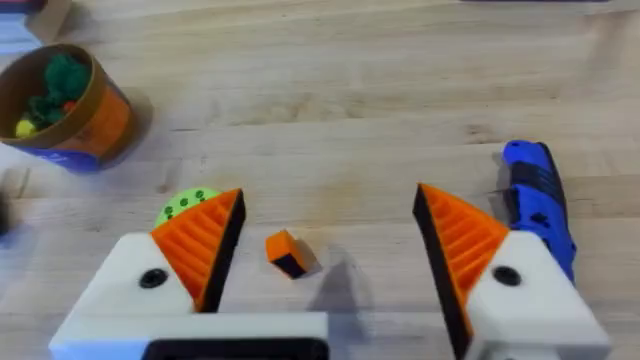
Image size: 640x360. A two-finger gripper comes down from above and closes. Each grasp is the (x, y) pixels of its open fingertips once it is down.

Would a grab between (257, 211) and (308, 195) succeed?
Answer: No

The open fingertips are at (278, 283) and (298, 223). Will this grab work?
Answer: Yes

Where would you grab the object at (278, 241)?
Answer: [[262, 261], [305, 242]]

